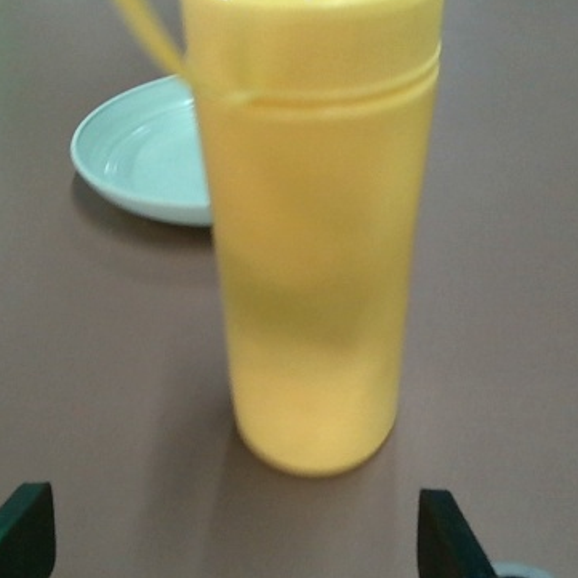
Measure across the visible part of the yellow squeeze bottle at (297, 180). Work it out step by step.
True span ≈ 5.5 cm
Opposite edges: (208, 174), (420, 189)
Span in pixels = √((420 - 208)² + (189 - 174)²) = 213 px
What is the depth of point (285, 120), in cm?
13.6
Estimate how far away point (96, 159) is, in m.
0.395
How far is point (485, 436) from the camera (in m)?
0.235
